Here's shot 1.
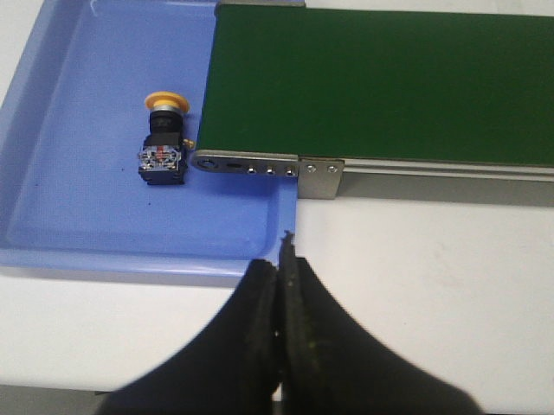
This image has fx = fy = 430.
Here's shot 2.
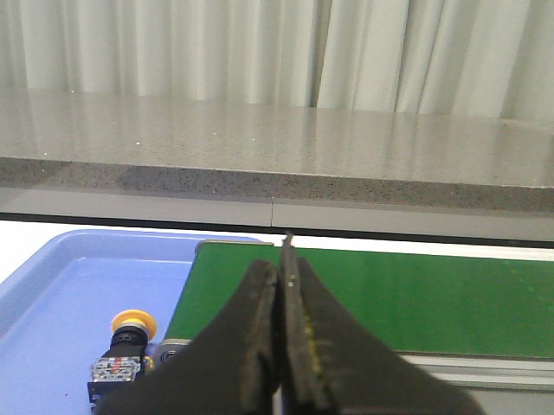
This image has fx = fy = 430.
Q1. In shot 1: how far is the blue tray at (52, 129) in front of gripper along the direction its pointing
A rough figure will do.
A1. 0.30 meters

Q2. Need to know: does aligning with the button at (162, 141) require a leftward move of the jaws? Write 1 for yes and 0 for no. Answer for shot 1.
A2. 1

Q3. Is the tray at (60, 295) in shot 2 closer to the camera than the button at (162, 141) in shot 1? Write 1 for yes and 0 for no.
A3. 0

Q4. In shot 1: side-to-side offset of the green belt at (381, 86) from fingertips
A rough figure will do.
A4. Right 0.08 meters

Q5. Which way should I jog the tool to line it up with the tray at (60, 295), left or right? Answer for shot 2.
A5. Left

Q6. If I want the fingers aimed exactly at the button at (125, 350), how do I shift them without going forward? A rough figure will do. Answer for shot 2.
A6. Left 0.12 meters, down 0.17 meters

